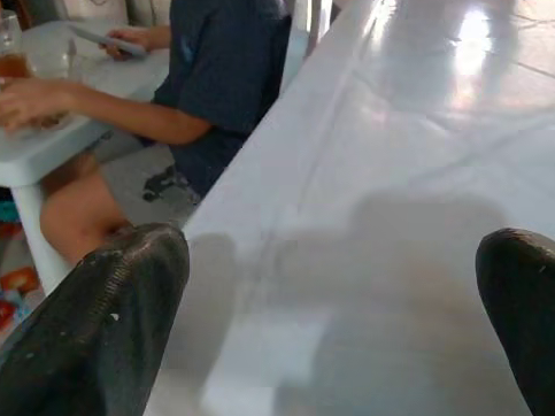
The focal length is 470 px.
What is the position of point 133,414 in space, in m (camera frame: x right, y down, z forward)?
(-0.023, 0.033, 0.075)

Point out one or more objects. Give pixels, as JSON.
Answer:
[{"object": "dark blue shirt", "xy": [218, 55]}, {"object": "drink glass", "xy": [5, 48]}]

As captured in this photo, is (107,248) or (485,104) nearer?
(107,248)

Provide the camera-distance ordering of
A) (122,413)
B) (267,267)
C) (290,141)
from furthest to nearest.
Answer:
(290,141) → (267,267) → (122,413)

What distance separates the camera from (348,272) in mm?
132

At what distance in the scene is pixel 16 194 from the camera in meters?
0.78

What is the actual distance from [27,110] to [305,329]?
77.9 centimetres

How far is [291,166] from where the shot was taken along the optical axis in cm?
19.0

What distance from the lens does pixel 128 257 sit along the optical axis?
0.08 meters

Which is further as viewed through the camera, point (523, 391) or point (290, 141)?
point (290, 141)

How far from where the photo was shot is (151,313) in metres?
0.08

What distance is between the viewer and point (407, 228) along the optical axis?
0.494 feet

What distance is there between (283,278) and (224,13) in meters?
0.75

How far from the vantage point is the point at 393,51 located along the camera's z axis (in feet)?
1.08

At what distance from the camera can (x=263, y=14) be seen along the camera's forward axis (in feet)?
2.62

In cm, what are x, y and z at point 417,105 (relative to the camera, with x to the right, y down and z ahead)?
(7.3, -5.3, 24.2)

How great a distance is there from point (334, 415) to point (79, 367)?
0.06 m

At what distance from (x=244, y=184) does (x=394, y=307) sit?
0.267 ft
